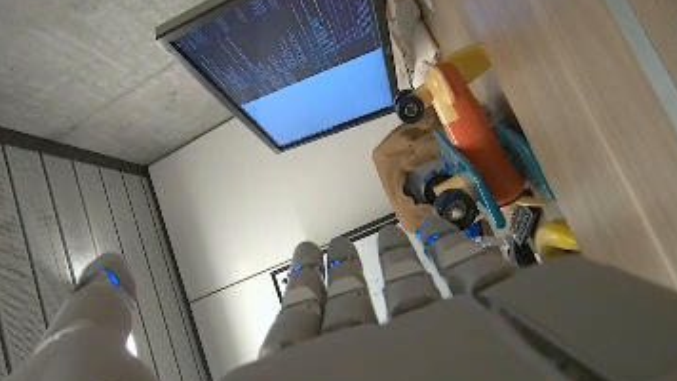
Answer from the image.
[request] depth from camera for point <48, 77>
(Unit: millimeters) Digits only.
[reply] 1489
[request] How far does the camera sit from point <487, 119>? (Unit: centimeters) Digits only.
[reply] 71.6
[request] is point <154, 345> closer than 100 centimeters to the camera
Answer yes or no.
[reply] no
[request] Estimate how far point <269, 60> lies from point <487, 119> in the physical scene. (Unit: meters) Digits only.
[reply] 0.413
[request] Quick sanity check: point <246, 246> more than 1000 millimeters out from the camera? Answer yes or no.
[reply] yes
